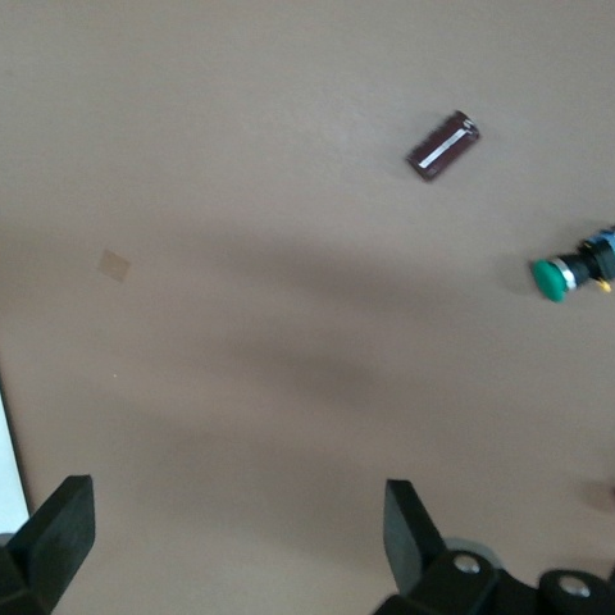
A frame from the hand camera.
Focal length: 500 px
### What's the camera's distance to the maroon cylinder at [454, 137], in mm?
Roughly 384mm from the viewpoint.

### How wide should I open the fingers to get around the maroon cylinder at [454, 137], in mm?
Just about 27mm.

